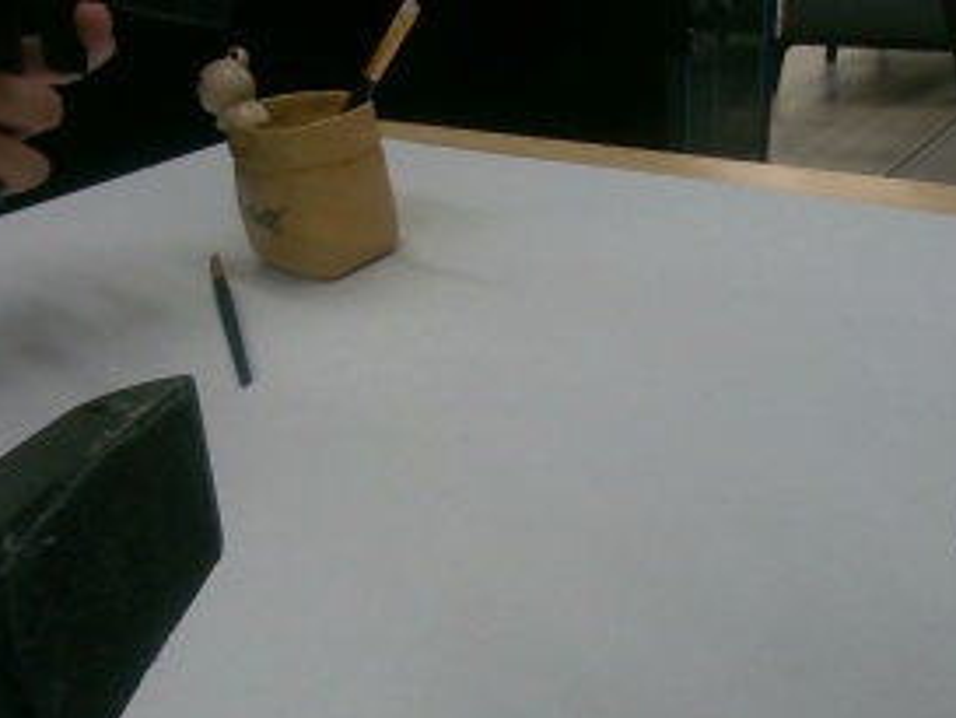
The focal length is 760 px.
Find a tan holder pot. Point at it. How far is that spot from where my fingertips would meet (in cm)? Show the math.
Where the fingertips would meet: at (598, 464), depth: about 11.2 cm
Tan holder pot: at (313, 194), depth: about 36.5 cm
Ahead = object depth - fingertip depth = 36.5 - 11.2 = 25.3 cm
Right of the fingertips: about -11.7 cm
Down from the fingertips: about -11.5 cm
Distance = sqrt(ahead^2 + right^2 + down^2) = sqrt(25.3^2 + (-11.7)^2 + (-11.5)^2) = 30.2 cm
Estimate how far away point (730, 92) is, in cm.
184.2
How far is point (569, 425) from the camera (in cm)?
26.6
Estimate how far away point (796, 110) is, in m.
3.110
